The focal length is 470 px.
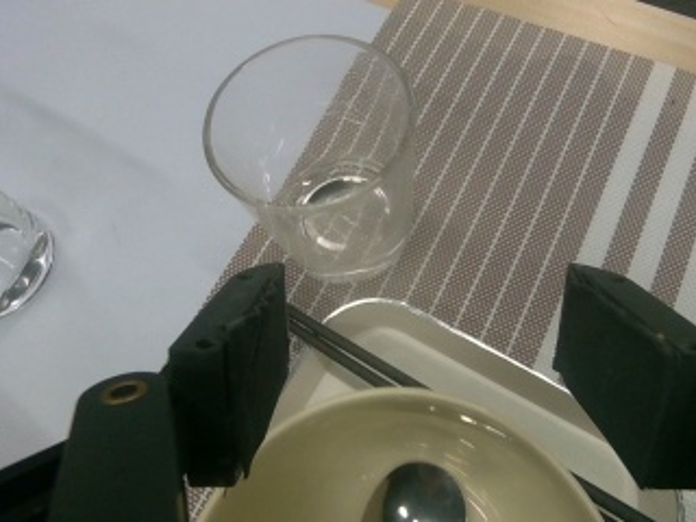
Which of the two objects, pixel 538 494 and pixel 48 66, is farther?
pixel 48 66

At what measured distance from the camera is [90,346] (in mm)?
238

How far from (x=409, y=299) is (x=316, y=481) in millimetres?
90

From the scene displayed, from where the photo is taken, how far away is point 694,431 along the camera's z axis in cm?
6.6

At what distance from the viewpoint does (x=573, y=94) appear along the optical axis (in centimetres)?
24.4

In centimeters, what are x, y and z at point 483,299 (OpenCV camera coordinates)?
(6.3, 1.7, 21.4)

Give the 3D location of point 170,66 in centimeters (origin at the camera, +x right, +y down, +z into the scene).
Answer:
(-10.9, -12.1, 29.9)

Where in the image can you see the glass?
[314, 153]

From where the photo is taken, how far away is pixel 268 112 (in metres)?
0.200

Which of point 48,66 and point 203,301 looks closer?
point 203,301

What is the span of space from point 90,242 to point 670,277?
0.950 ft

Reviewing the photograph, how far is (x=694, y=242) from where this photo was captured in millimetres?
207

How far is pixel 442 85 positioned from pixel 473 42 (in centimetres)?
3.5

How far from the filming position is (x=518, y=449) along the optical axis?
0.138m

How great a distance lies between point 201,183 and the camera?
0.263m

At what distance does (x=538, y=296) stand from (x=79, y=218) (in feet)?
0.799

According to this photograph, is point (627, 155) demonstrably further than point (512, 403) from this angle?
Yes

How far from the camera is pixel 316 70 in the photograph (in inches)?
7.55
